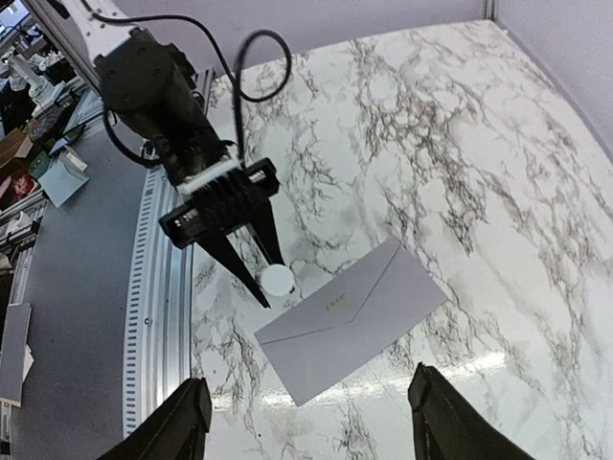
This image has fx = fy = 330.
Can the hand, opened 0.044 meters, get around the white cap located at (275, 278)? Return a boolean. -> true
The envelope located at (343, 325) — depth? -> 0.381 meters.
